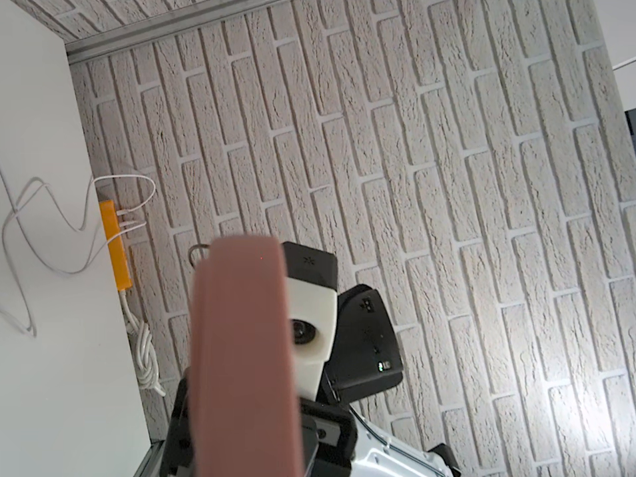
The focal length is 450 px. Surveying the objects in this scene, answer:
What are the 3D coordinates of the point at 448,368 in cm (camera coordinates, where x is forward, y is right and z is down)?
(86.3, 22.0, 21.2)

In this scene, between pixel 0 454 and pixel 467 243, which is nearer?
pixel 0 454

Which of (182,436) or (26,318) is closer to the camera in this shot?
(182,436)

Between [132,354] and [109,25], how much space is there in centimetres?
54.0

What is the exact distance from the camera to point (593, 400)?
2.892 ft

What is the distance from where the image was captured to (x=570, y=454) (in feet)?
2.916

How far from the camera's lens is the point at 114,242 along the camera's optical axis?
0.756m

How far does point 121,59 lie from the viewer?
766 mm

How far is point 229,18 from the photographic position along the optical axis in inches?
30.59

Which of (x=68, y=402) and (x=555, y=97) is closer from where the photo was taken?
(x=68, y=402)

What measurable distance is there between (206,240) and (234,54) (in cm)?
32.3

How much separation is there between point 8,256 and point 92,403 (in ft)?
0.773

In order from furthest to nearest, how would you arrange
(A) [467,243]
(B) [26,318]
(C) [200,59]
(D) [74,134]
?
1. (A) [467,243]
2. (C) [200,59]
3. (D) [74,134]
4. (B) [26,318]

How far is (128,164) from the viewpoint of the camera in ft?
2.581

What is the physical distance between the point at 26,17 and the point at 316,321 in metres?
0.662

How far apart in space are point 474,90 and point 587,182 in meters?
0.240

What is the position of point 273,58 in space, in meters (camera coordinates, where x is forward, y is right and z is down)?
(0.790, -0.084, -0.305)

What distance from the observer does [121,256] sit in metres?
0.764

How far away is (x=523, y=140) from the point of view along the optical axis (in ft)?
2.745

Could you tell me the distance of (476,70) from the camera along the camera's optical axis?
82.1 centimetres

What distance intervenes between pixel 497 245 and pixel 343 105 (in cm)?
35.2

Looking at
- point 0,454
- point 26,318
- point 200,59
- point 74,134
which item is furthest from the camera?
point 200,59

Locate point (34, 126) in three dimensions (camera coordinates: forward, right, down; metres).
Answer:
(0.561, -0.394, -0.145)
